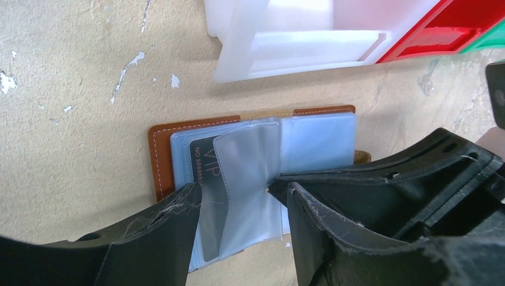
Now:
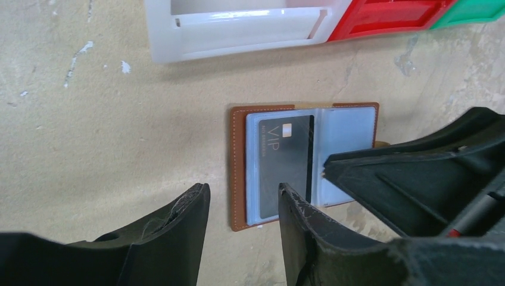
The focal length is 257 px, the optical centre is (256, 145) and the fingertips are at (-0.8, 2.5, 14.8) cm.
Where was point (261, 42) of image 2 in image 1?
[320, 63]
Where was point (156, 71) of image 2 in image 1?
[204, 86]
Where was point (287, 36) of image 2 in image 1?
[342, 57]
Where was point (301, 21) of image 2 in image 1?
[360, 43]
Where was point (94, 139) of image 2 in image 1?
[137, 158]
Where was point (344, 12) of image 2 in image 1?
[402, 36]
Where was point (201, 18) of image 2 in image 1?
[277, 38]
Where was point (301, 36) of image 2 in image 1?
[353, 58]
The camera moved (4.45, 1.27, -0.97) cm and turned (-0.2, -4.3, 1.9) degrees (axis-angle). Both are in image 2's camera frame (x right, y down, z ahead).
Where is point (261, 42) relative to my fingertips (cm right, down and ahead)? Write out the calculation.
In image 1: (320, 63)
Lens distortion: small
Corrected for the turn = (320, 63) rotated by (0.2, 4.3, -1.9) degrees = (338, 58)
Shift in x = 338 − 261 = 77 px
Pixels from centre = 338 − 256 = 82 px
Depth = (focal length × move right − pixels from centre × move ahead) / shift = (257 × 4.45 − 82 × (-0.97)) / 77 = (1143.65 − (-79.54)) / 77 = 1223.19 / 77 = 15.9 cm
Right of the camera = (x − centre x) × depth / focal length = (261 − 256) × 15.9 / 257 = 0.3 cm
Down from the camera = (y − centre y) × depth / focal length = (42 − 145) × 15.9 / 257 = -6.4 cm
Offset = (right, down, depth) − fingertips = (0.3, -6.4, 15.9) − (-0.8, 2.5, 14.8) = (1.1, -8.9, 1.1) cm
Between the fingers? no
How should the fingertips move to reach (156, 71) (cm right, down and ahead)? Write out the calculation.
In image 1: (204, 86)
Lens distortion: small
Corrected for the turn = (204, 86) rotated by (0.2, 4.3, -1.9) degrees = (222, 87)
Shift in x = 222 − 156 = 66 px
Pixels from centre = 222 − 256 = -34 px
Depth = (focal length × move right − pixels from centre × move ahead) / shift = (257 × 4.45 − (-34) × (-0.97)) / 66 = (1143.65 − 32.98) / 66 = 1110.67 / 66 = 16.8 cm
Right of the camera = (x − centre x) × depth / focal length = (156 − 256) × 16.8 / 257 = -6.5 cm
Down from the camera = (y − centre y) × depth / focal length = (71 − 145) × 16.8 / 257 = -4.8 cm
Offset = (right, down, depth) − fingertips = (-6.5, -4.8, 16.8) − (-0.8, 2.5, 14.8) = (-5.7, -7.3, 2.0) cm
Between the fingers? no
